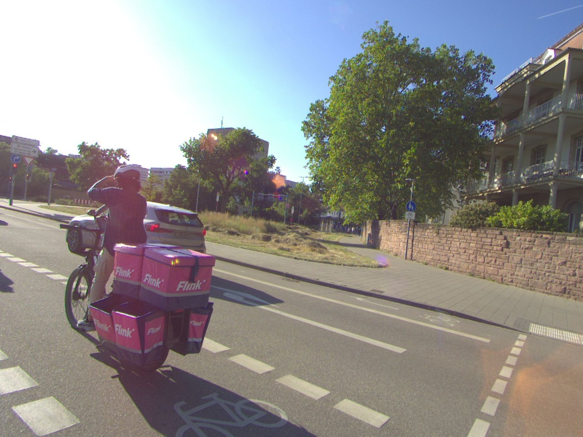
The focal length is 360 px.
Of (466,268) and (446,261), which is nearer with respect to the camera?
(466,268)

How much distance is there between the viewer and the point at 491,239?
15.1m

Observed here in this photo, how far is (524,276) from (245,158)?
3223cm

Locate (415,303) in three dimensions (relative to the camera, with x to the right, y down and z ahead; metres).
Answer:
(3.07, 2.03, 8.68)

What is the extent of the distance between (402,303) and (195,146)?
122 feet

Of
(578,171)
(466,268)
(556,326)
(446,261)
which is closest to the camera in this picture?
(556,326)

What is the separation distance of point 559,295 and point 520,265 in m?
1.76

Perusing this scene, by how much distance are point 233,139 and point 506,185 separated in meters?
27.9

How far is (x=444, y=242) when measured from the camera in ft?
58.8

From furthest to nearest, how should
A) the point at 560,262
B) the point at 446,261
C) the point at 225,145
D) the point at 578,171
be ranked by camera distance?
the point at 225,145 > the point at 578,171 > the point at 446,261 > the point at 560,262

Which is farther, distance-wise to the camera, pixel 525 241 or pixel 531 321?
pixel 525 241

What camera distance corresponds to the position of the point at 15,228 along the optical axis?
15010mm

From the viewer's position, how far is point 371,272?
1315 centimetres

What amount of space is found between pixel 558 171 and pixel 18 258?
27.8m

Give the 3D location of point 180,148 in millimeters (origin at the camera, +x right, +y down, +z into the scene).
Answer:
(-12642, -7634, 42237)

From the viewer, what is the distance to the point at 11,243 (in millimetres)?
10802

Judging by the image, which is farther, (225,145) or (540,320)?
(225,145)

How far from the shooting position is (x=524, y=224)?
13919 millimetres

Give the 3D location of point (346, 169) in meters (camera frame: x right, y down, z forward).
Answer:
(4.45, -3.76, 28.80)

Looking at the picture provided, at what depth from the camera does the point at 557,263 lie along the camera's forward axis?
12.6 m

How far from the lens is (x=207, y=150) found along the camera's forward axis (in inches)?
1635

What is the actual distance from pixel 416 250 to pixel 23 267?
18.1m

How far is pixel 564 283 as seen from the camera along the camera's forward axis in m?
12.3
